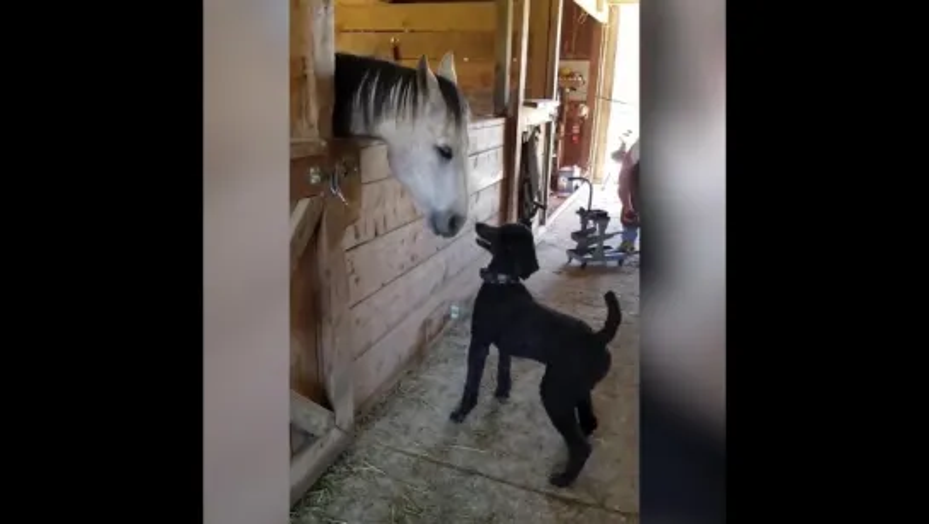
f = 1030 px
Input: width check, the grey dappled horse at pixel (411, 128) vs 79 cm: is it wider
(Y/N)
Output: N
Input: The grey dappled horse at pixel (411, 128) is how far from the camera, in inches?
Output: Maybe 148.2 in.
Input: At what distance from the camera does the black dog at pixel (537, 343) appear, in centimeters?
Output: Looks like 335.9 cm.
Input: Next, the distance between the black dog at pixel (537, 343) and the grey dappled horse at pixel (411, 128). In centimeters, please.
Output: Approximately 95.4 cm.
